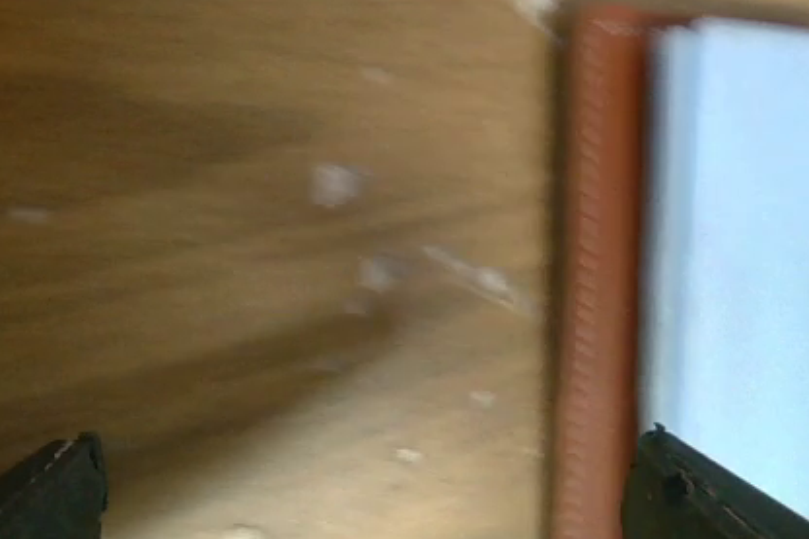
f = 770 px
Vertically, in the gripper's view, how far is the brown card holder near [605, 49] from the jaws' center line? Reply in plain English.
According to the wrist camera, the brown card holder near [605, 49] sits relative to the claw's center line at 42 mm up.
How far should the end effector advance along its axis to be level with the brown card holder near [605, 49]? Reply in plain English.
The remaining forward travel before the fingers are even with the brown card holder near [605, 49] is 55 mm.
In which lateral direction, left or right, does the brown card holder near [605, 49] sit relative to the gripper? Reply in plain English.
Measured against the claw, the brown card holder near [605, 49] lies right.
